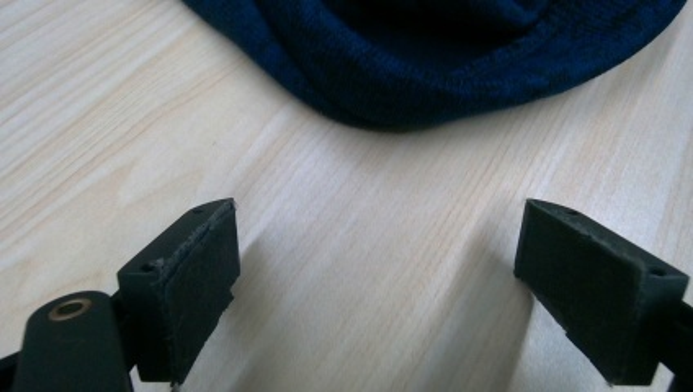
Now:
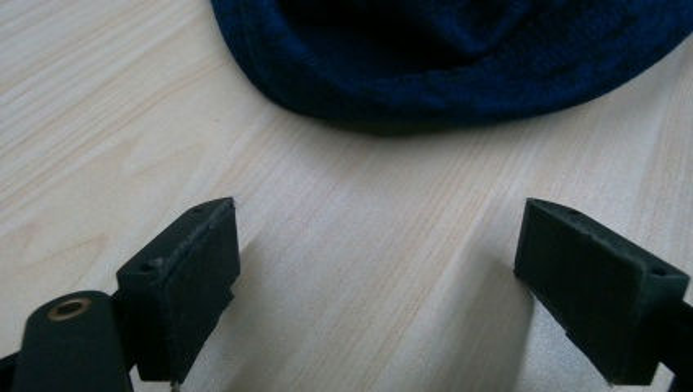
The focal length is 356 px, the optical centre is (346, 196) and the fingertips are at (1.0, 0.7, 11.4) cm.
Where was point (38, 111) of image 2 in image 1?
[30, 135]
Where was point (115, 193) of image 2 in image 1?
[111, 226]
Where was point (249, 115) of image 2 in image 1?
[248, 137]
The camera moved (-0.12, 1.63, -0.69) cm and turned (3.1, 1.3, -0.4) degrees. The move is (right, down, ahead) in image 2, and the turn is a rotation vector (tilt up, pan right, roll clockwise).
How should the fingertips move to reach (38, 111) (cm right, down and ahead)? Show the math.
Match in image 1: (30, 135)
Lens distortion: small
With the camera's turn undone = (30, 135) rotated by (-3.1, -1.3, 0.4) degrees = (18, 151)
Parallax in y = 151 - 111 = 40 px
Pixels from centre = 151 - 196 = -45 px
Depth = (focal length * move down - pixels from centre * move ahead) / parallax = (356 * 1.63 - (-45) * (-0.69)) / 40 = (580.28 - 31.05) / 40 = 549.23 / 40 = 13.7 cm
Right of the camera ≈ -12.0 cm
Down from the camera ≈ -3.3 cm
Offset = (right, down, depth) - fingertips = (-12.0, -3.3, 13.7) - (1.0, 0.7, 11.4) = (-13.0, -4.0, 2.3) cm
Between the fingers? no
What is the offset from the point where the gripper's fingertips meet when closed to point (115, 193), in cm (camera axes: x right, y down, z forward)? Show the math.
Match in image 1: (111, 226)
Lens distortion: small
With the camera's turn undone = (111, 226) rotated by (-3.1, -1.3, 0.4) degrees = (97, 244)
Parallax in y = 244 - 193 = 51 px
Pixels from centre = 244 - 196 = 48 px
Depth = (focal length * move down - pixels from centre * move ahead) / parallax = (356 * 1.63 - 48 * (-0.69)) / 51 = (580.28 - (-33.12)) / 51 = 613.4 / 51 = 12.0 cm
Right of the camera = (x - centre x) * depth / focal length = (115 - 346) * 12.0 / 356 = -7.8 cm
Down from the camera = (y - centre y) * depth / focal length = (193 - 196) * 12.0 / 356 = -0.1 cm
Offset = (right, down, depth) - fingertips = (-7.8, -0.1, 12.0) - (1.0, 0.7, 11.4) = (-8.8, -0.8, 0.6) cm
Between the fingers? no
